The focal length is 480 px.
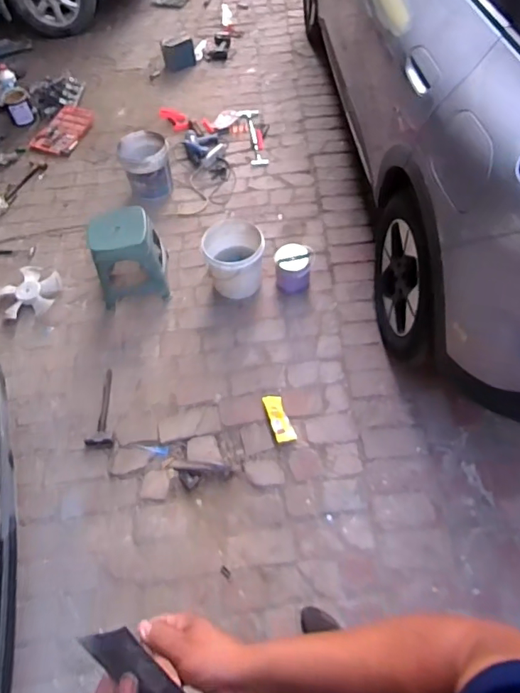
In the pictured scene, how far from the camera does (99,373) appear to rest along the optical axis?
2031 mm

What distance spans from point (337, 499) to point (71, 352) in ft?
4.216

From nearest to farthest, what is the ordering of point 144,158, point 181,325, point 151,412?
point 151,412, point 181,325, point 144,158

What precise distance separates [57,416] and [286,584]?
1.108 metres

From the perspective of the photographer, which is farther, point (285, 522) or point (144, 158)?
point (144, 158)

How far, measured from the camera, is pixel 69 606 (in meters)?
1.516

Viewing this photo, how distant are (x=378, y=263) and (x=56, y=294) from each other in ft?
4.862

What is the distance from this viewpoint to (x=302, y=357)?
1.962 meters

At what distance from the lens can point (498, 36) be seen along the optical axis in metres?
1.181

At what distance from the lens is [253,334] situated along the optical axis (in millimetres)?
2056

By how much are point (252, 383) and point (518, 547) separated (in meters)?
1.078

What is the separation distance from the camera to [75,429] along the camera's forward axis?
6.205 ft

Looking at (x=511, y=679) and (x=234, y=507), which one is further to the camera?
(x=234, y=507)

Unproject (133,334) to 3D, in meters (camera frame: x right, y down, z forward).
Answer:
(-0.565, -0.052, 2.120)

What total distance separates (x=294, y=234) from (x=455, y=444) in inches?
47.76

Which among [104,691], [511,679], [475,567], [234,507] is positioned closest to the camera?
[511,679]

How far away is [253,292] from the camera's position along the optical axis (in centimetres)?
211.9

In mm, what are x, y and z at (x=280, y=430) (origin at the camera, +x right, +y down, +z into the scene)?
(77, 319, 1802)

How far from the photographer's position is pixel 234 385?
6.377 feet

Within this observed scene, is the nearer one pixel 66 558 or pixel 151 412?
pixel 66 558

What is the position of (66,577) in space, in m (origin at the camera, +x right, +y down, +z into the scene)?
(-0.635, 0.758, 1.559)

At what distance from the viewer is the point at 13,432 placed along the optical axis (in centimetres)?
193.0

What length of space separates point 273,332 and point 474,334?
0.864m
